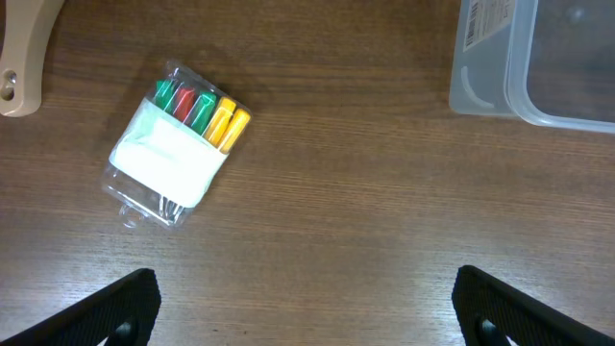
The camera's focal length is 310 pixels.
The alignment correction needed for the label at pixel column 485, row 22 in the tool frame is 0.113 m right and 0.072 m up.
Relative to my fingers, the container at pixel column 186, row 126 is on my left.
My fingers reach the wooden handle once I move 0.197 m left, 0.077 m up and 0.178 m forward.
